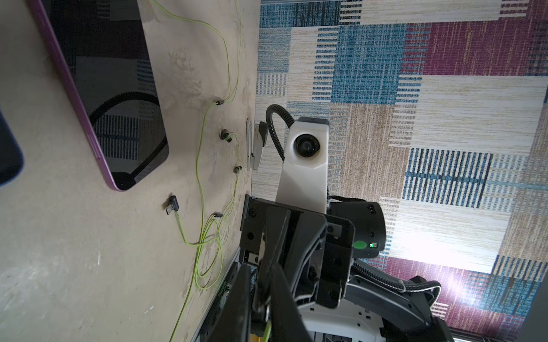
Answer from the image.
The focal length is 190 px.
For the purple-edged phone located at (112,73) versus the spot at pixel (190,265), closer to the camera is the purple-edged phone located at (112,73).
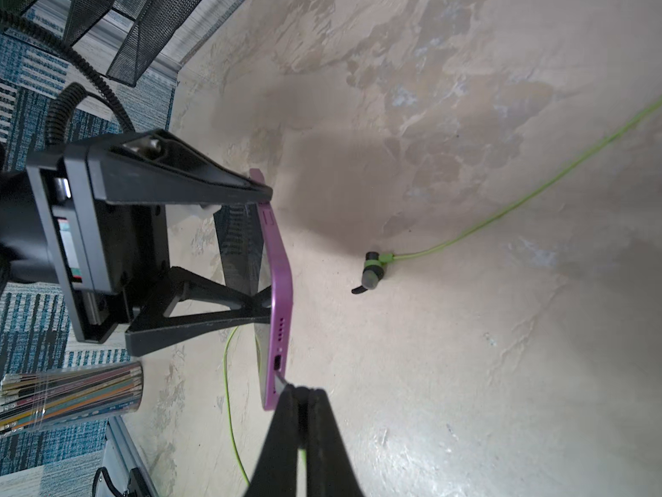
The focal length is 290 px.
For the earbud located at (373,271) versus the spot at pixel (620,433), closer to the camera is the spot at pixel (620,433).
